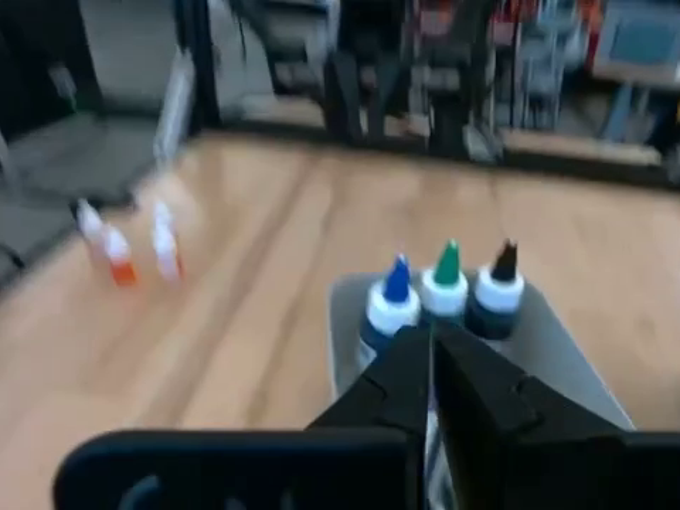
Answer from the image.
> From the camera, how far is point (520,244)? Give it in mm. Answer in JSON.
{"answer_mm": 487}
> Seen from the camera, which is farther off, point (500,465) or point (666,60)? Answer in JSON.
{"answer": "point (666,60)"}
> Which lies at a shorter distance from the camera: point (514,316) or point (663,376)? Answer in JSON.
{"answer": "point (514,316)"}
> Which is nearer in depth, point (162,167) or point (641,133)? Answer in JSON.
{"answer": "point (162,167)"}
> Find the distance between point (666,60) and point (520,244). Give it in mm. Answer in JSON.
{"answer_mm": 1933}
